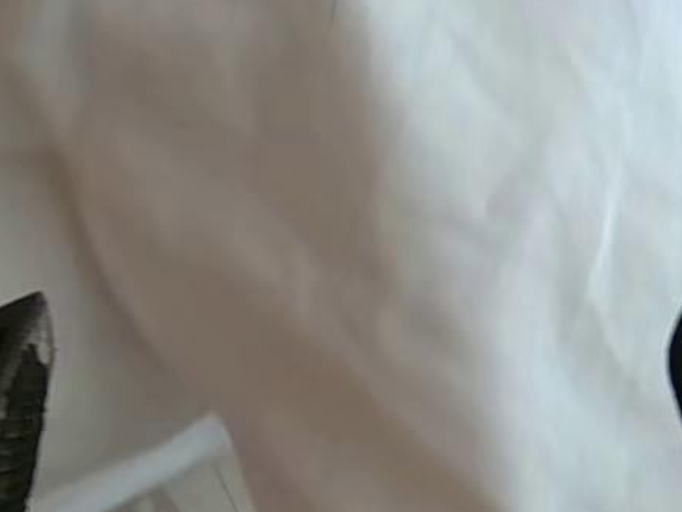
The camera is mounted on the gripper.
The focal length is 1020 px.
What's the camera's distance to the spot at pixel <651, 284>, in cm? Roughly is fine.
Approximately 22 cm.
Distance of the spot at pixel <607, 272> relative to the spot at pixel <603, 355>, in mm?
Looks like 17 mm.
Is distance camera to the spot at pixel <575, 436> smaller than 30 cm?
Yes.
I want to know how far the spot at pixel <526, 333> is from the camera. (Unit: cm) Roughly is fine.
Somewhere near 20 cm.
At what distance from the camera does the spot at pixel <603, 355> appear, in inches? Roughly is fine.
Estimated at 8 in.
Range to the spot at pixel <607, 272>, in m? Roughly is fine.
It's roughly 0.21 m from the lens.
